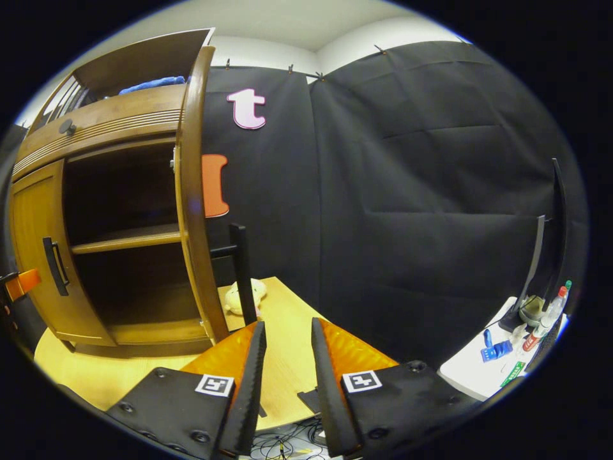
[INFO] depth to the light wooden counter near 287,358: 44.2 cm
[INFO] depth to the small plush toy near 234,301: 62.4 cm
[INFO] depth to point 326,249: 103.1 cm
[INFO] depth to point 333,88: 88.4 cm
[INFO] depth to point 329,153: 96.3 cm
